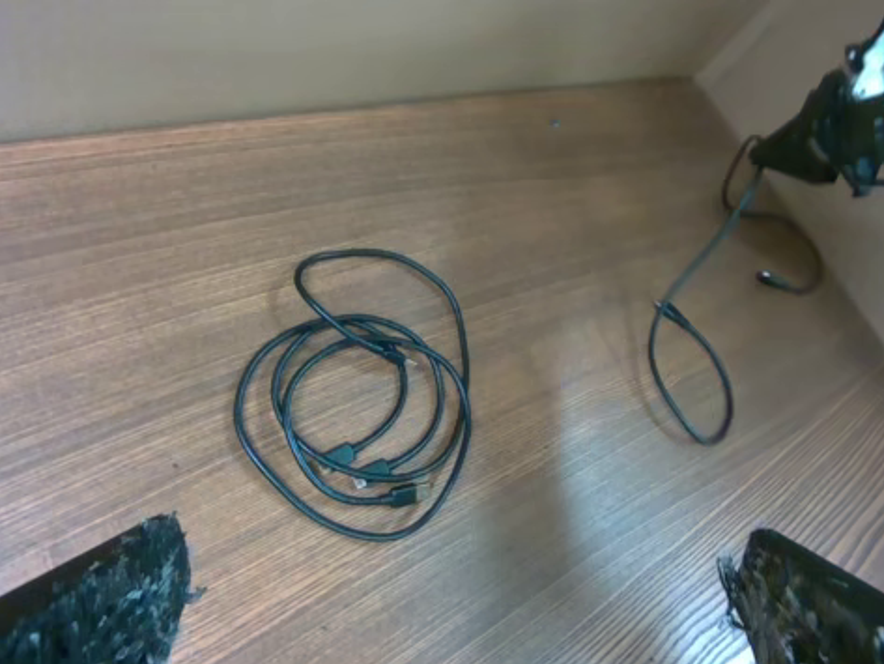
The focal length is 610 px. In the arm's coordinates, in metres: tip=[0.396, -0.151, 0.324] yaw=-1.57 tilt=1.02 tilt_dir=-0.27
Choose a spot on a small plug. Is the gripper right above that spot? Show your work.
Small plug: at (406, 494)
Spot straight below the gripper: (246, 642)
Error right in the image ≈ 0.093 m
Error up in the image ≈ 0.099 m
Image right, in the arm's axes = (cos(yaw), sin(yaw)) = (cos(-1.57), sin(-1.57)) = (0.001, -1.000)
Image up, in the arm's axes = (-sin(yaw), cos(yaw)) = (1.000, 0.001)
Move = error right · image right + error up · image up = 0.093 · (0.001, -1.000) + 0.099 · (1.000, 0.001) = (0.099, -0.093) m
Goal = tip + move = (0.396, -0.151) + (0.099, -0.093) = (0.495, -0.244) m
Length of the move = √(0.099² + (-0.093)²) = 0.136 m
Lined up (within 0.02 m)? 0.136 ≥ 0.02, so no
